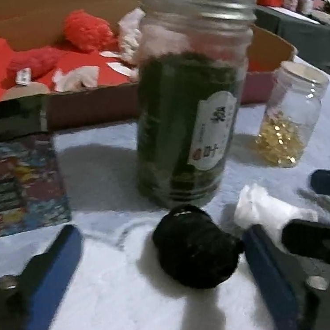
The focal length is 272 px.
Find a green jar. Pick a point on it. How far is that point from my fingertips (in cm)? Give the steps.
Where the fingertips would meet: pixel (161, 228), depth ≈ 13.1 cm
Green jar: pixel (190, 112), depth ≈ 12.5 cm
Ahead = object depth - fingertip depth = 12.5 - 13.1 = -0.6 cm
Right of the fingertips ≈ 1.4 cm
Down from the fingertips ≈ -5.6 cm
Distance = √(ahead² + right² + down²) = √((-0.6)² + 1.4² + (-5.6)²) = 5.8 cm
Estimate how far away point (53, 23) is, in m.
0.367
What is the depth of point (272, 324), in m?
0.109
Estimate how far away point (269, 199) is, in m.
0.149
